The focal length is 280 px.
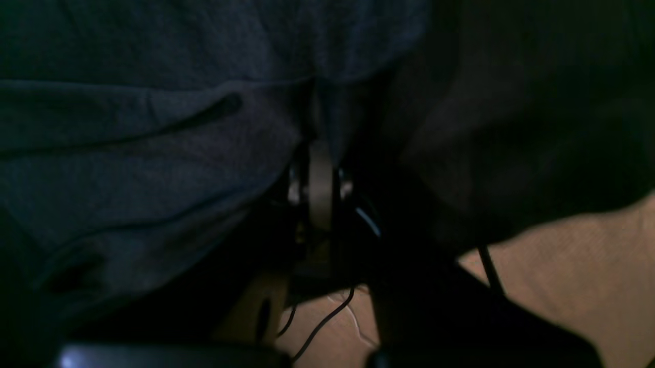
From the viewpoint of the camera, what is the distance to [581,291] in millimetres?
749

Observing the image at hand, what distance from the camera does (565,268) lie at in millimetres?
745

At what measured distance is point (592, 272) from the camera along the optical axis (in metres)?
0.726

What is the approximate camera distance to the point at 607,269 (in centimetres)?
71.2

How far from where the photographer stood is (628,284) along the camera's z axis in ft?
2.313
